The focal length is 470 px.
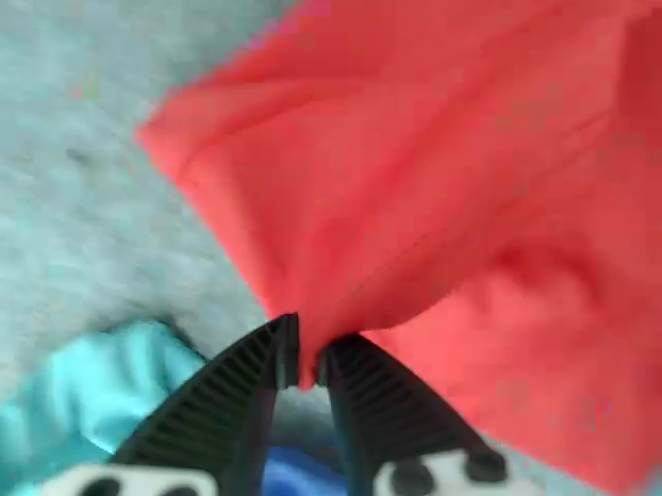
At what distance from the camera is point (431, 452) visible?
80mm

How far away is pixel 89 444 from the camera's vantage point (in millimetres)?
224

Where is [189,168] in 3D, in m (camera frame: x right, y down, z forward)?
(-0.057, -0.033, 0.191)

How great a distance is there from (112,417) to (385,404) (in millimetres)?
174

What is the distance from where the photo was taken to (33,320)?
25.5 centimetres

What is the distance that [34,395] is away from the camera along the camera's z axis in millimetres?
235

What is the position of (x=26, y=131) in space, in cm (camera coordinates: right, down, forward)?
(-14.7, -5.7, 22.7)

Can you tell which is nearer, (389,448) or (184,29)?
(389,448)

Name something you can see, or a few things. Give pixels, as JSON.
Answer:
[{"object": "red shirt", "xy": [434, 186]}]

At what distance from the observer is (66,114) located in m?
0.221

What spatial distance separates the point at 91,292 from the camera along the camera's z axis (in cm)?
24.4

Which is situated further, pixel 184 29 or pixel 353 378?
pixel 184 29

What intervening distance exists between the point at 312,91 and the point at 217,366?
4.70 inches

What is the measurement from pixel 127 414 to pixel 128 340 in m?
0.036

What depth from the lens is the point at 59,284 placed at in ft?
0.807

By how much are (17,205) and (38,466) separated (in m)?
0.127

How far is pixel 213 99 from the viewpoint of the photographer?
0.189 m

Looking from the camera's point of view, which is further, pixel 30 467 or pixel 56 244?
pixel 56 244
